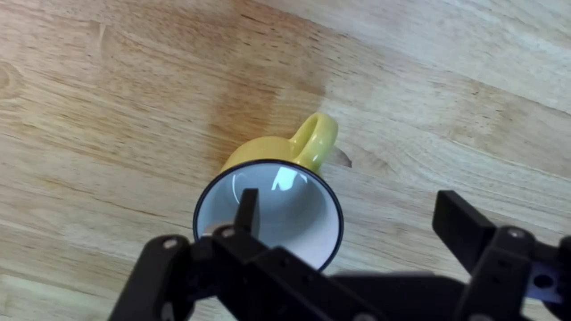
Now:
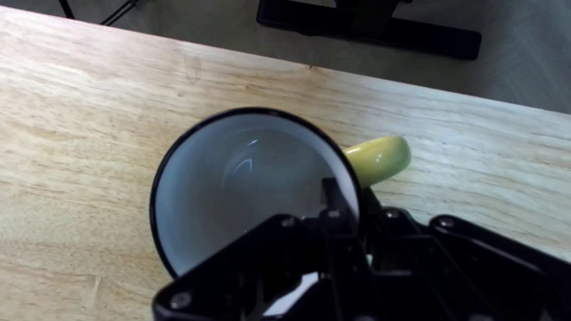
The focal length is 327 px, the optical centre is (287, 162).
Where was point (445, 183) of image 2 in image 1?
out of view
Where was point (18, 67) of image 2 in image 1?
out of view
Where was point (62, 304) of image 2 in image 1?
[65, 50]
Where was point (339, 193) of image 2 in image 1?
on the gripper
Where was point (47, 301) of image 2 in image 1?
[49, 46]
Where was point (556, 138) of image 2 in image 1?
out of view
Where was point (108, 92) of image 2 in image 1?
out of view
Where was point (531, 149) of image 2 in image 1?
out of view
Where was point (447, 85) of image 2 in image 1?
out of view
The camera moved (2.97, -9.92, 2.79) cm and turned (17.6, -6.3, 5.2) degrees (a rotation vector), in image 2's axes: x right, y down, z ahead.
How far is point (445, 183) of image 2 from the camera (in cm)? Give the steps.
Match in image 1: out of view, so can't triangulate
Estimated depth ≈ 23.4 cm
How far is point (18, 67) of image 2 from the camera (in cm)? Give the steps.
Match in image 1: out of view, so can't triangulate
Estimated depth ≈ 25.7 cm
